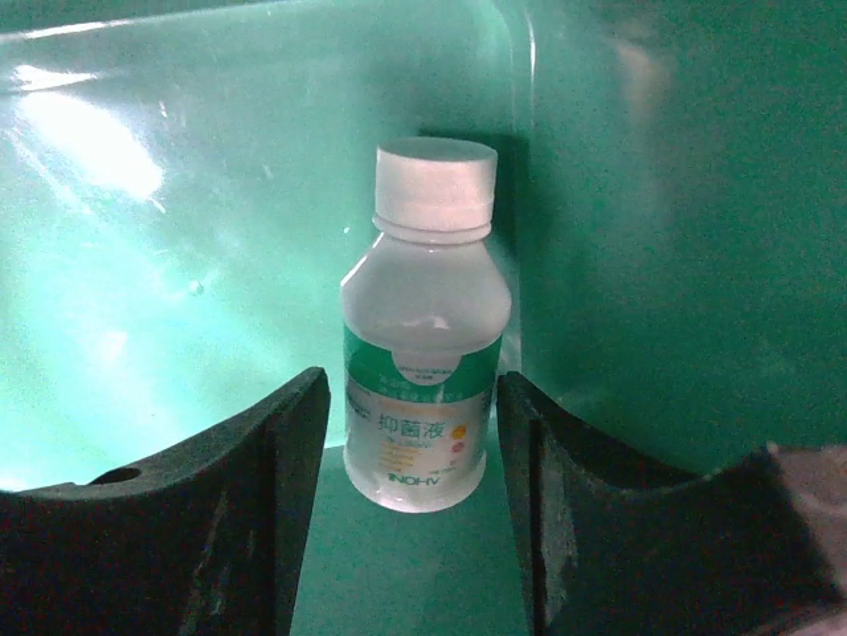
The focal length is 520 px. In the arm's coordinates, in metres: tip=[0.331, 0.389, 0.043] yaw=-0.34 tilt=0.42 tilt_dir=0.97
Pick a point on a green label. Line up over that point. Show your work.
Green label: pixel (428, 378)
Going straight down, the gripper lands at: (422, 373)
Error right in the picture ≈ -0.002 m
Error up in the picture ≈ 0.017 m
Picture right, in the arm's axes = (cos(yaw), sin(yaw)) = (cos(-0.34), sin(-0.34)) = (0.943, -0.333)
Picture up, in the arm's axes = (-sin(yaw), cos(yaw)) = (0.333, 0.943)
Move = error right * picture right + error up * picture up = -0.002 * (0.943, -0.333) + 0.017 * (0.333, 0.943) = (0.004, 0.017) m
Target = tip + move = (0.331, 0.389) + (0.004, 0.017) = (0.335, 0.406) m
Distance to move = sqrt(0.004^2 + 0.017^2) = 0.017 m
Lined up already (within 0.02 m)? 0.017 < 0.02, so yes
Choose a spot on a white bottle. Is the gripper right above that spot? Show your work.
White bottle: pixel (428, 298)
Going straight down, the gripper lands at: (422, 373)
Error right in the picture ≈ -0.001 m
Error up in the picture ≈ 0.036 m
Picture right, in the arm's axes = (cos(yaw), sin(yaw)) = (cos(-0.34), sin(-0.34)) = (0.943, -0.333)
Picture up, in the arm's axes = (-sin(yaw), cos(yaw)) = (0.333, 0.943)
Move = error right * picture right + error up * picture up = -0.001 * (0.943, -0.333) + 0.036 * (0.333, 0.943) = (0.011, 0.034) m
Target = tip + move = (0.331, 0.389) + (0.011, 0.034) = (0.342, 0.423) m
Distance to move = sqrt(0.011^2 + 0.034^2) = 0.036 m
Lined up (within 0.02 m)? 0.036 >= 0.02, so no
